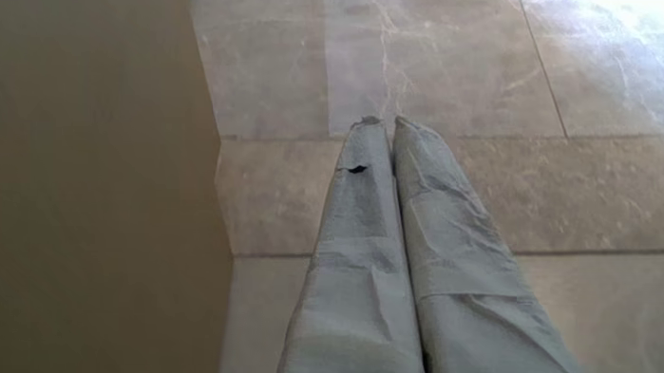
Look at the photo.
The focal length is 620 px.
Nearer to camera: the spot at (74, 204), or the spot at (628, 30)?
spot at (74, 204)

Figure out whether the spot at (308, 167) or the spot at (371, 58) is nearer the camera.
spot at (308, 167)

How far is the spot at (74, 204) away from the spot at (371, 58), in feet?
3.0

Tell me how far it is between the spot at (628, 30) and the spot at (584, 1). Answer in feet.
0.4

